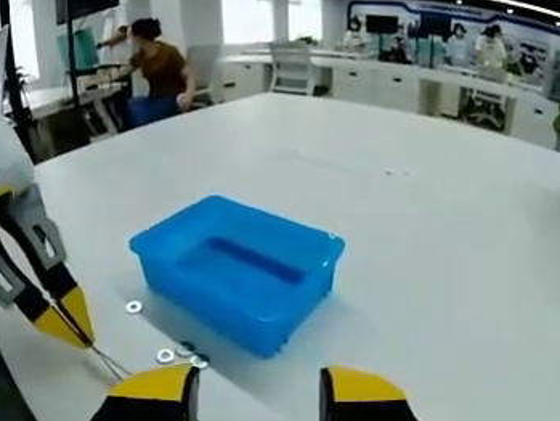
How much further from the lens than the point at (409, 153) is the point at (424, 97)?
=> 6.0 ft
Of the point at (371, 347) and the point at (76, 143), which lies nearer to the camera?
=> the point at (371, 347)
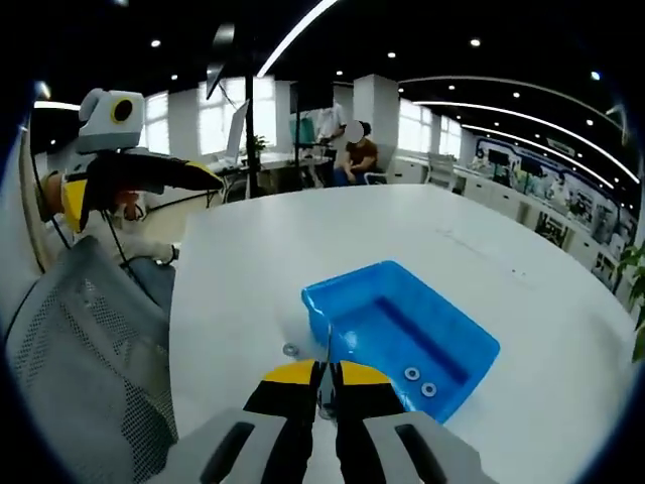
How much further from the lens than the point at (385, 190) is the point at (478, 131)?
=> 12.6 ft
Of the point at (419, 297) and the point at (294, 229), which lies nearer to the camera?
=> the point at (419, 297)
